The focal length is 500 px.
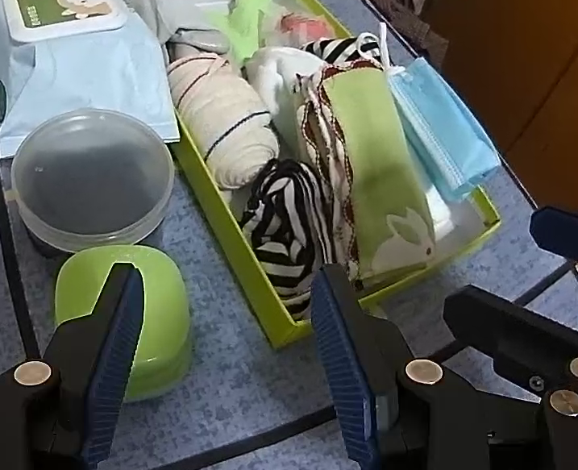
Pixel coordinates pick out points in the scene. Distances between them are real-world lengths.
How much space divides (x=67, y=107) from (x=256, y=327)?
142mm

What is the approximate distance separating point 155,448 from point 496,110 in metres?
1.09

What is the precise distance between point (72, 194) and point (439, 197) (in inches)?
8.01

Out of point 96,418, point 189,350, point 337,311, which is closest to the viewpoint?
point 96,418

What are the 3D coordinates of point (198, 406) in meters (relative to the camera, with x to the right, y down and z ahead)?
(-0.038, 0.078, 0.211)

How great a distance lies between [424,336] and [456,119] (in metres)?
0.12

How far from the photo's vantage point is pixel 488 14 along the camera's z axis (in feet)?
3.17

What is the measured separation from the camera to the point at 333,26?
1.162 feet

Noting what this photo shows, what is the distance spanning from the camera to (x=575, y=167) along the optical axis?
949mm

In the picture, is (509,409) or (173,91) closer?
(509,409)

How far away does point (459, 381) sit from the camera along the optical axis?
0.08 m

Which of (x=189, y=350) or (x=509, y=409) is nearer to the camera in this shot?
(x=509, y=409)

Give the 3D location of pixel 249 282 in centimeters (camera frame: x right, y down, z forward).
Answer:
(-1.8, 2.3, 23.4)

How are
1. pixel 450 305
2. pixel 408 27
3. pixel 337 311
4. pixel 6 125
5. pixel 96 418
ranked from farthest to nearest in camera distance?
pixel 408 27 → pixel 6 125 → pixel 450 305 → pixel 337 311 → pixel 96 418

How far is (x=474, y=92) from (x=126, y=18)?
1.03m

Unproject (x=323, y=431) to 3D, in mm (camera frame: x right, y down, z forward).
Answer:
(18, 92, 219)

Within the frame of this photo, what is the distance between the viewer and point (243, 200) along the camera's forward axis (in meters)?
0.26

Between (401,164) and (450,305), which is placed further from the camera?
(401,164)

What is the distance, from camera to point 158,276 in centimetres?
17.6

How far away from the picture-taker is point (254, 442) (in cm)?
20.9

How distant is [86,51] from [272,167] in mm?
111

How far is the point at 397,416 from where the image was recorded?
0.08 metres

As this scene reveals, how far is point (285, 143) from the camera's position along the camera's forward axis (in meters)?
0.27
